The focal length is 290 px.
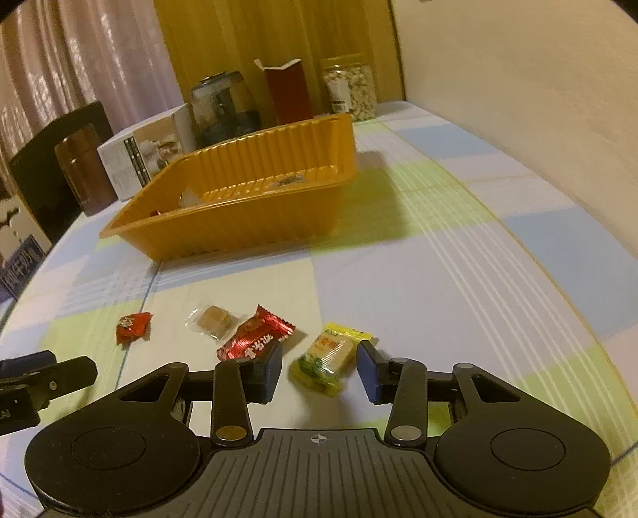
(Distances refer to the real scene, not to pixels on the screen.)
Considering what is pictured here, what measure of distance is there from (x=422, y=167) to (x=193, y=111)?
0.454m

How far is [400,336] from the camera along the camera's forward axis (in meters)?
0.180

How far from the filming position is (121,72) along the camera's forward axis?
102.0cm

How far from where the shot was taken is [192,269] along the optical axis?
284mm

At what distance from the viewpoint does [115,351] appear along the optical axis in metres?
0.224

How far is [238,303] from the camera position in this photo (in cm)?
23.4

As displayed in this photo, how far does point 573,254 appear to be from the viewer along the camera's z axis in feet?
0.614

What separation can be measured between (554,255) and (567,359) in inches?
4.03

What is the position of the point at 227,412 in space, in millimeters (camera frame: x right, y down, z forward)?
(-22, 33, 65)

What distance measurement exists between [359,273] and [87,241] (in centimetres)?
51.1

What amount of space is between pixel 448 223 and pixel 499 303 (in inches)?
3.92

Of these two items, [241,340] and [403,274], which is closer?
[241,340]

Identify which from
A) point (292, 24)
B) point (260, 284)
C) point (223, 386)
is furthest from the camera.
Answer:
point (292, 24)

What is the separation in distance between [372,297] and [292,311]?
0.059m

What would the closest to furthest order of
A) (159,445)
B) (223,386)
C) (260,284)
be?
(159,445) < (223,386) < (260,284)

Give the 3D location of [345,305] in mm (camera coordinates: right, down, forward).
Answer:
(19, 21, 209)

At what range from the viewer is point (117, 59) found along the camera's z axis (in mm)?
964

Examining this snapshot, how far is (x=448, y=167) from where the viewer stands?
1.081 feet

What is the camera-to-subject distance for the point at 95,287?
31.2 cm

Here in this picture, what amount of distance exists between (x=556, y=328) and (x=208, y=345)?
0.247 m

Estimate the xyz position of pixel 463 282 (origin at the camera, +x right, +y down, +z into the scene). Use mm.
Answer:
(105, 5, 199)

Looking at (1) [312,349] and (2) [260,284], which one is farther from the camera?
(2) [260,284]

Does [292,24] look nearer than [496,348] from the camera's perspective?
No
